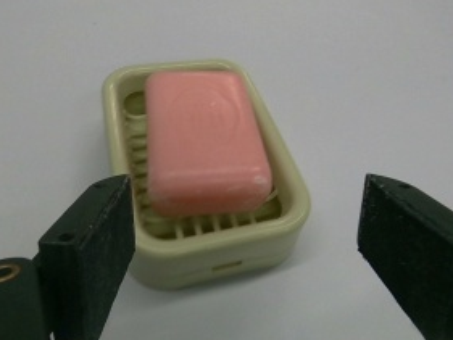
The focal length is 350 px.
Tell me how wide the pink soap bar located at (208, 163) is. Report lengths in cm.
5.1 cm
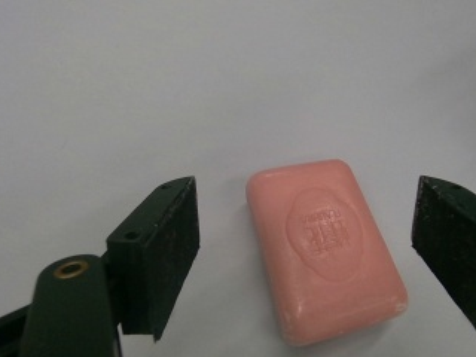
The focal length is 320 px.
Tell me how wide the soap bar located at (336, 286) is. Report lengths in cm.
5.2 cm
